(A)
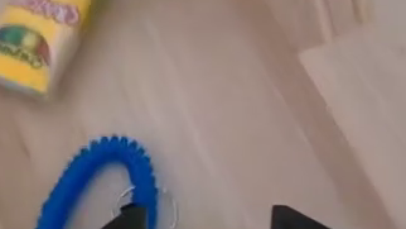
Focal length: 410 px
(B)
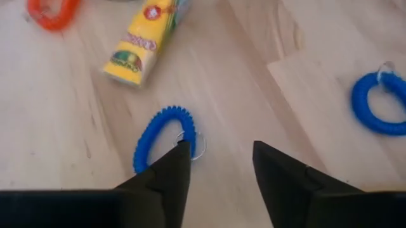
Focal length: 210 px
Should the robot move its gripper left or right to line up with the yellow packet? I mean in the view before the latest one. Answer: left
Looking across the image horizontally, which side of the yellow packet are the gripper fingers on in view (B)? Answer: right
